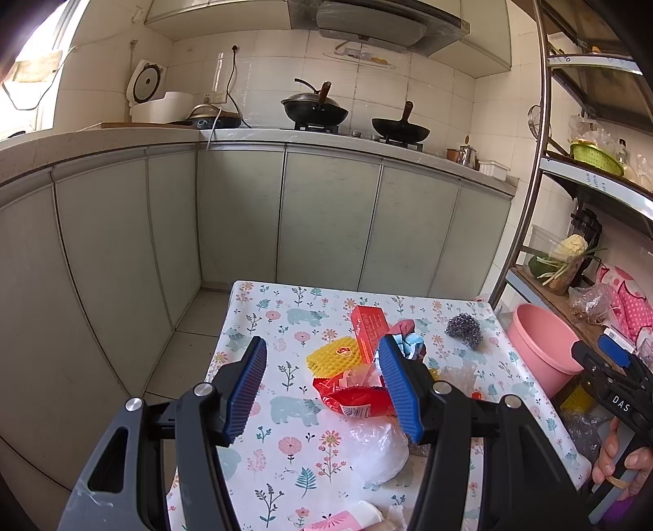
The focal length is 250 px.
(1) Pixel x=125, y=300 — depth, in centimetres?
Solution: The depth is 52.2 centimetres.
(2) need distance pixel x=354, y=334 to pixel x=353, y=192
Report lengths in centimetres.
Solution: They're about 77.1 centimetres apart.
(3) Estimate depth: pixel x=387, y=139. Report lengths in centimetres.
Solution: About 110.5 centimetres from the camera.
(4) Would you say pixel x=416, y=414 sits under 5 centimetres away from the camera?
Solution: No.
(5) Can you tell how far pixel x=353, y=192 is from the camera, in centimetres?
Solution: Maybe 100.1 centimetres.
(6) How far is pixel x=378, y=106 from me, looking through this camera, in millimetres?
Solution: Estimated at 1278 millimetres.
